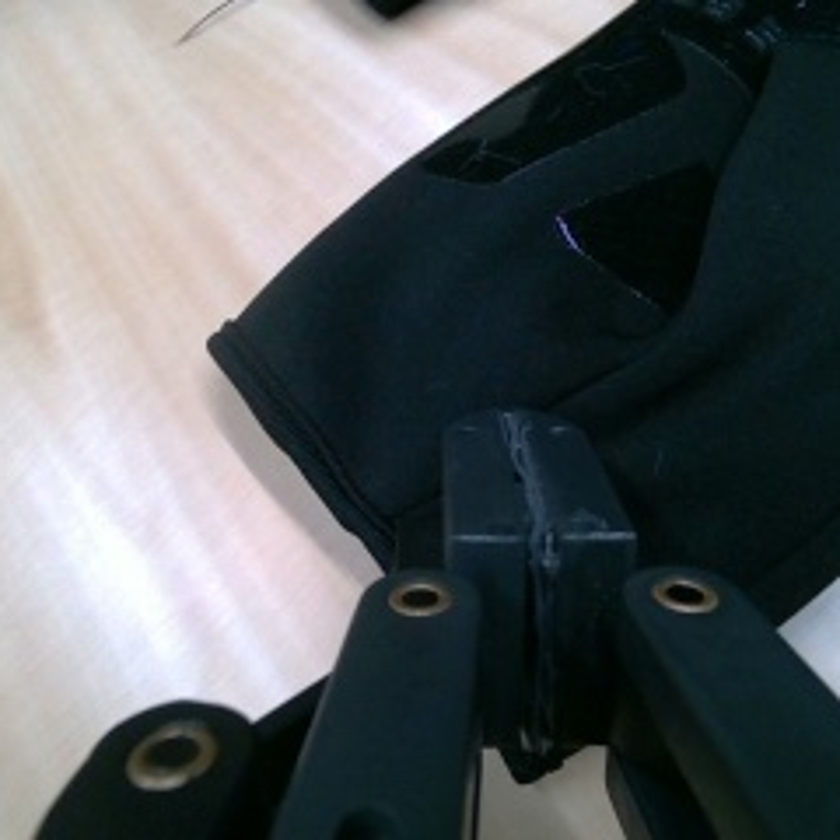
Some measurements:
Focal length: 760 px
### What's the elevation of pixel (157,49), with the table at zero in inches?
0.0

